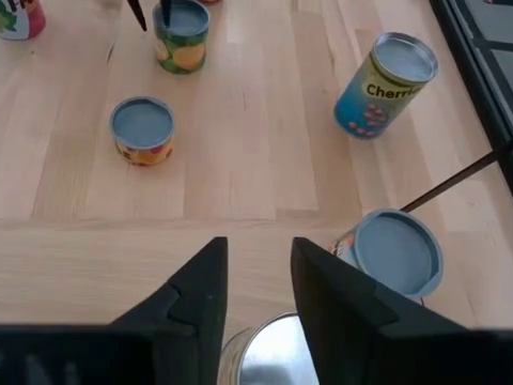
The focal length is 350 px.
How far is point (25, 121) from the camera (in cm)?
36.2
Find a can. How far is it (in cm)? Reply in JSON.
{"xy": [400, 65], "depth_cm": 33.7}
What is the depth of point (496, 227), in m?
0.38
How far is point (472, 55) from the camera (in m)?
0.48
